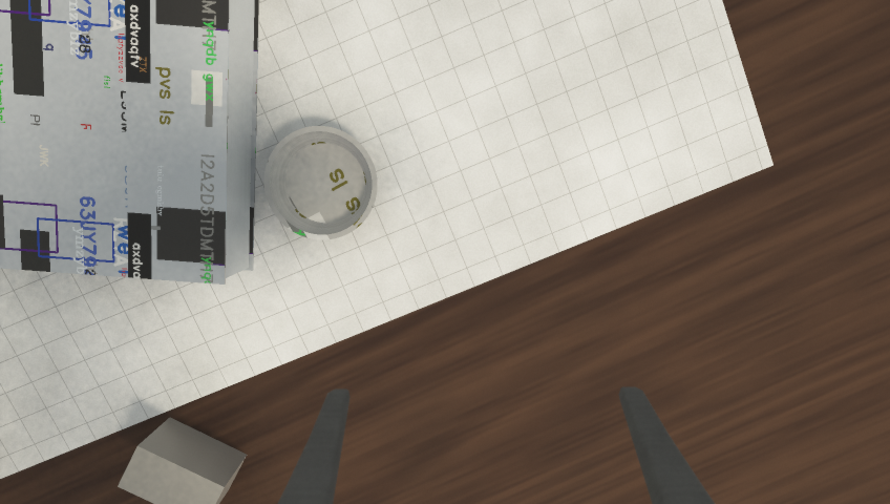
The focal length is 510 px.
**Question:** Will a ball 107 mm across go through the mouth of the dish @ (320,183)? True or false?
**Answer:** false

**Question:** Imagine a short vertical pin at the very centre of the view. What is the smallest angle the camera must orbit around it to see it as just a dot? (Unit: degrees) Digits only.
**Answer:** 8

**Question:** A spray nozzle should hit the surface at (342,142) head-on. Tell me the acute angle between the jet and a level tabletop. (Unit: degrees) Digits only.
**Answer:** 29

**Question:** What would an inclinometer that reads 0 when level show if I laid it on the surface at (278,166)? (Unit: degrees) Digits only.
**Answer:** 65

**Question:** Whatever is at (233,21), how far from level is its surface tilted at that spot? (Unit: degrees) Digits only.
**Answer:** 84

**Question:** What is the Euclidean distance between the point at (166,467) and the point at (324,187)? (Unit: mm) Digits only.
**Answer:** 158

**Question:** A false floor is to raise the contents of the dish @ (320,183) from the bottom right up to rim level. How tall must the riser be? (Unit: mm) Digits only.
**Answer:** 10

